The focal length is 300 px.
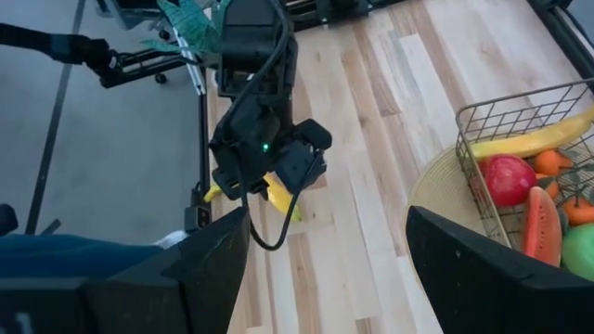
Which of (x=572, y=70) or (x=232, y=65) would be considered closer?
(x=232, y=65)

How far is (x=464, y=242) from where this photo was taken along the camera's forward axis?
0.244 ft

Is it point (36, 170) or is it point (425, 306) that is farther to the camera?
point (36, 170)

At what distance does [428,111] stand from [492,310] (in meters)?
0.570

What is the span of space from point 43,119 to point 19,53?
2.824ft

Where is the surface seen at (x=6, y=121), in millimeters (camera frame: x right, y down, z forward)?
(-2137, -349, 2167)

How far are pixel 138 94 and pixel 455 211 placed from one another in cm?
208.4

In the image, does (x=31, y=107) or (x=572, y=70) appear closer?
(x=572, y=70)

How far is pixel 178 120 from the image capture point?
1.841m

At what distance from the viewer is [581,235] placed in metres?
0.404

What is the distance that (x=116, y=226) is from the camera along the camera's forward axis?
1.639m

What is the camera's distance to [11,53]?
2473mm

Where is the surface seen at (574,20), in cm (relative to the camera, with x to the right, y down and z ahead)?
(53.7, -28.6, 57.4)

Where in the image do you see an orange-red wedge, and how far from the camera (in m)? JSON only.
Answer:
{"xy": [541, 225], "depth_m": 0.396}

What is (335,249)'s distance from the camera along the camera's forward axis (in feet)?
1.697

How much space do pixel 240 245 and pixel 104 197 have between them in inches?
78.16

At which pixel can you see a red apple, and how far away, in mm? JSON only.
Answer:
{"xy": [508, 179], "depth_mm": 433}

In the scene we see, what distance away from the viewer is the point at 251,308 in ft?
1.667

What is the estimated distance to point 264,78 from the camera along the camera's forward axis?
314 millimetres
